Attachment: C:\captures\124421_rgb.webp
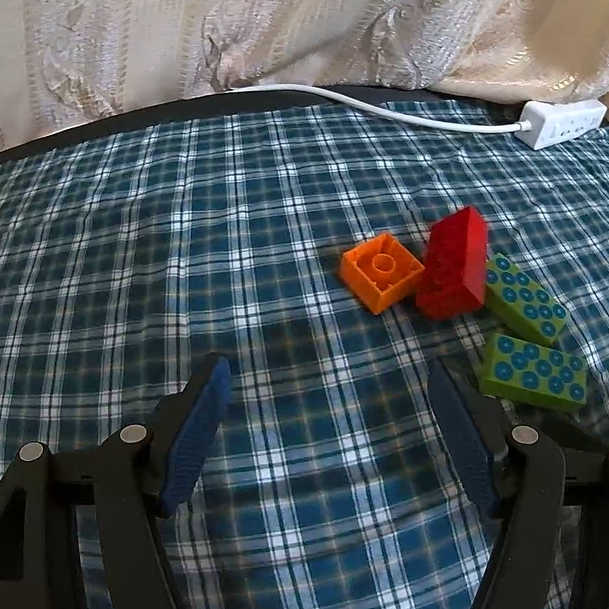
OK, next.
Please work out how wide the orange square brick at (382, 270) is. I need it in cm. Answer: 3.8
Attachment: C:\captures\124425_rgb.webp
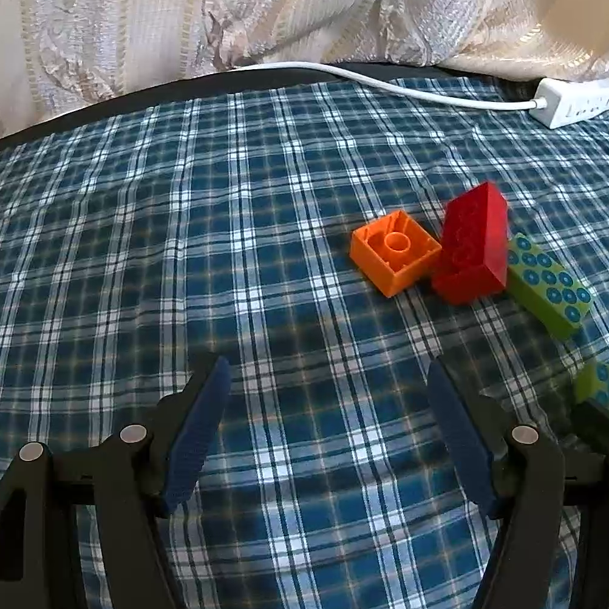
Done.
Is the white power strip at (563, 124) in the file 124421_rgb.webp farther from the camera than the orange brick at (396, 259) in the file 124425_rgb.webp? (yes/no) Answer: yes
